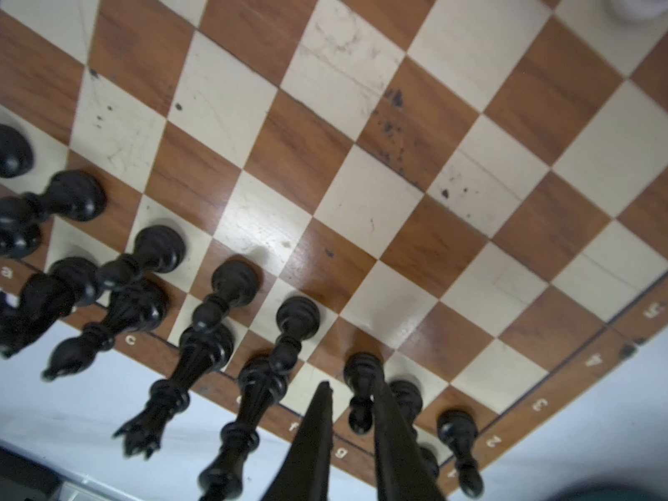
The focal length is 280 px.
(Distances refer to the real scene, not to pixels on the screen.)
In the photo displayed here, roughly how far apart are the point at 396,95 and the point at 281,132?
0.034 meters

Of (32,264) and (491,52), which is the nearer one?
(491,52)

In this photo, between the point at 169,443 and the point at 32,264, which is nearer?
the point at 32,264

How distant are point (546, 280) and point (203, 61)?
0.399 ft

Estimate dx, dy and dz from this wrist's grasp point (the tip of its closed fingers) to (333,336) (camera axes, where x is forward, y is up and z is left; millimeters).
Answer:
(11, 16, 4)

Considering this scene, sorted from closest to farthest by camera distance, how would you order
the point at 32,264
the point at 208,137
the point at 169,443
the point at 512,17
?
the point at 512,17 < the point at 208,137 < the point at 32,264 < the point at 169,443

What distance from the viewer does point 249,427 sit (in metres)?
0.094

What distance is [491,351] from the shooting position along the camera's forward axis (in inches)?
3.97

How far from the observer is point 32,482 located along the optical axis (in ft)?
0.626

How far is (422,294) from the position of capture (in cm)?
9.6

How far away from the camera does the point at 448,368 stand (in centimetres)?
10.6

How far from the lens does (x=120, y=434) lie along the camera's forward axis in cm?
8.2

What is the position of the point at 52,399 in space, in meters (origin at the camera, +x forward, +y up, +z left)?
(0.169, -0.077, 0.155)

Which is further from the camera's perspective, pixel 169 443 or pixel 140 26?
pixel 169 443

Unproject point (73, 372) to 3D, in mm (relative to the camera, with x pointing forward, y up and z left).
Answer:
(86, -32, 74)

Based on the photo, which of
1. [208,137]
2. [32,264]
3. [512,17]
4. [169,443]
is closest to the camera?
[512,17]

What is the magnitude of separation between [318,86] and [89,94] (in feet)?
0.228

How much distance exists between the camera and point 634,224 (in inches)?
3.08

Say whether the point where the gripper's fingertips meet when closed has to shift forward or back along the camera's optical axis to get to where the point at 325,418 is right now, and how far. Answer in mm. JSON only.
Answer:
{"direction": "back", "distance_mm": 18}

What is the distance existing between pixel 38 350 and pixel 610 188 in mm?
253

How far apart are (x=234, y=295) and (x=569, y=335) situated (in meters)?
0.115

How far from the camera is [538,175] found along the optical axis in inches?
3.03

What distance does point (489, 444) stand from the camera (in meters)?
0.118

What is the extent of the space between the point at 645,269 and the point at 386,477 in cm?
9.8

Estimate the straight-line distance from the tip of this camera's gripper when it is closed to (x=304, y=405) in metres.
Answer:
0.035

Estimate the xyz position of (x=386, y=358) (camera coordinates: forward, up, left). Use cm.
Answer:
(10.8, -3.8, -2.0)

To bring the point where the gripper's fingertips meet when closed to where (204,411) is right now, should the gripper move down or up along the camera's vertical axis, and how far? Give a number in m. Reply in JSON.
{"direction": "down", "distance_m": 0.034}
